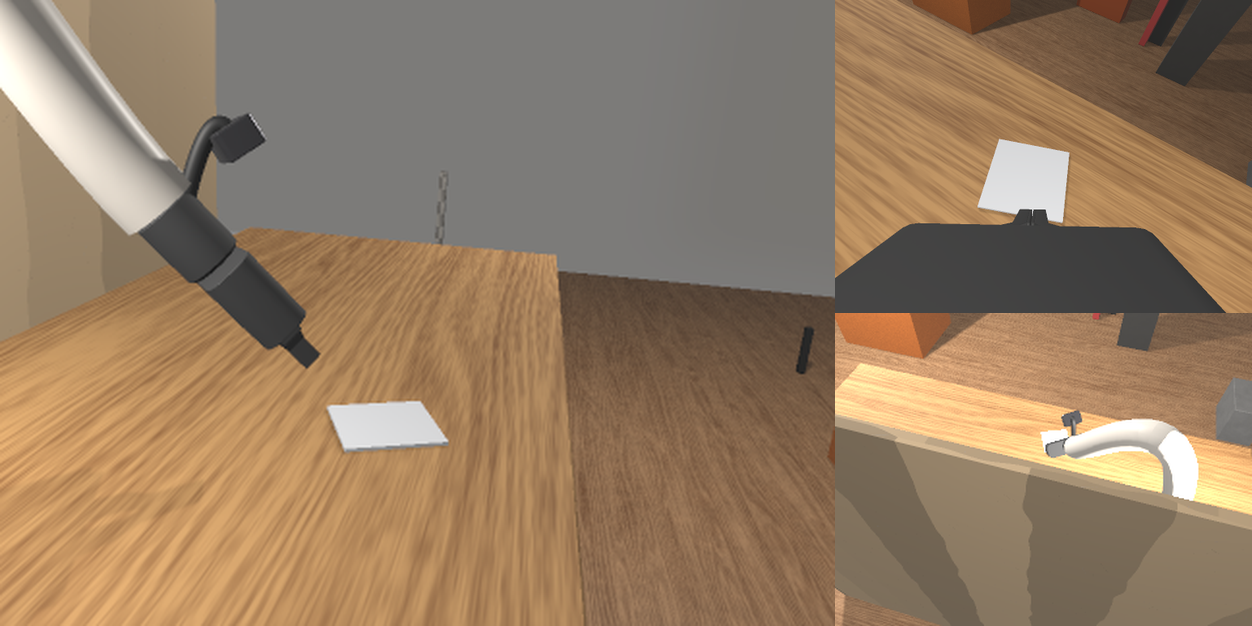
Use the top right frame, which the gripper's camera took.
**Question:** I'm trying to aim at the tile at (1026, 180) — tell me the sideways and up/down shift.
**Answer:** Translate 1.3 cm left and 0.4 cm up.

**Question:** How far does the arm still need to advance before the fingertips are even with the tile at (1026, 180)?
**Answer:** 9.2 cm forward.

